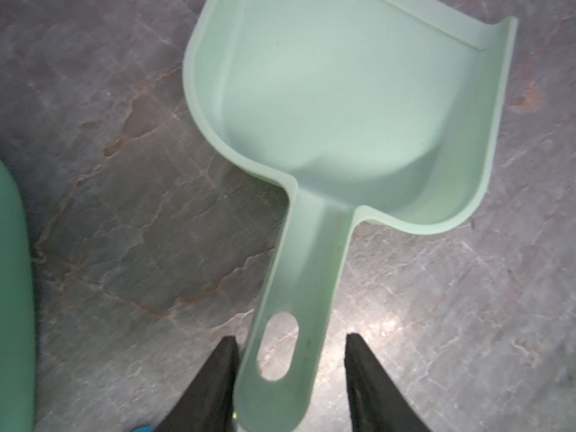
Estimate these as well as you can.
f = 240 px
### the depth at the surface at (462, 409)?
Around 14.6 cm.

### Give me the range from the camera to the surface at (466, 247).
Around 14.2 cm.

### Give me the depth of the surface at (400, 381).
Around 14.0 cm.

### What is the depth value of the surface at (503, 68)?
Around 13.2 cm.

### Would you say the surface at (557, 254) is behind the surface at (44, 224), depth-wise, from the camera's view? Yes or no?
Yes.

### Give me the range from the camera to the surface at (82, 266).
Around 11.8 cm.

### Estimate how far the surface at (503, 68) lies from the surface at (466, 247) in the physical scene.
Around 9.4 cm.

